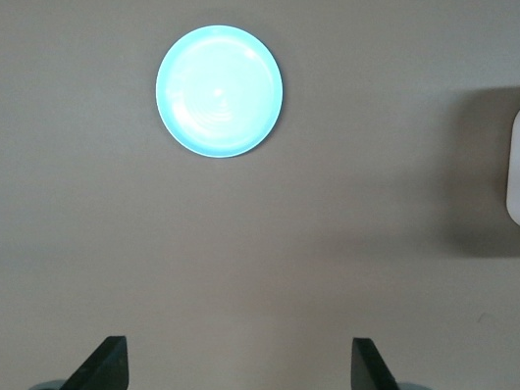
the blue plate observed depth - 55.7 centimetres
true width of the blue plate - 18.4 centimetres
